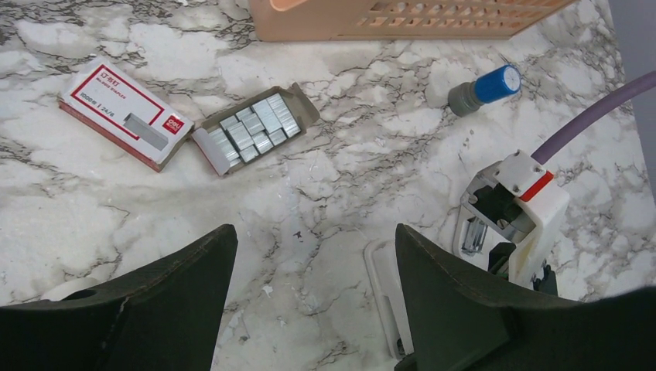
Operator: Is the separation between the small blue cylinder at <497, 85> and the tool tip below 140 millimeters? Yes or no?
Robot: no
